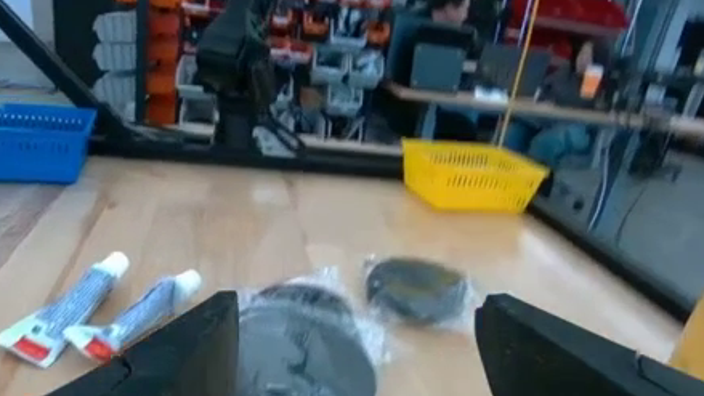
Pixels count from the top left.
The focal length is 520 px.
I'd like the distance from the camera to the tubes seen at (79, 308). Give it in inches.
=> 12.0 in
camera to the discs seen at (303, 350) distance pls
Give it in inches.
=> 11.9 in
What's the distance between the discs seen at (303, 350) and the tubes seen at (79, 308), in inches?
=> 5.6 in
Of the spot at (44, 319) and the spot at (132, 270), which sits deeper in the scene?
=> the spot at (132, 270)
Judging by depth only, is the spot at (573, 37) nearer to the viewer than the spot at (485, 53)? True or false?
=> false
Is the spot at (497, 154) located more distant from the camera compared to the spot at (172, 116)? True or false?
=> false
How far is the spot at (449, 29) from where the picture was taken, in inches?
=> 85.0 in
From the spot at (573, 37), how far is the spot at (449, 29), in inches?
=> 86.4 in
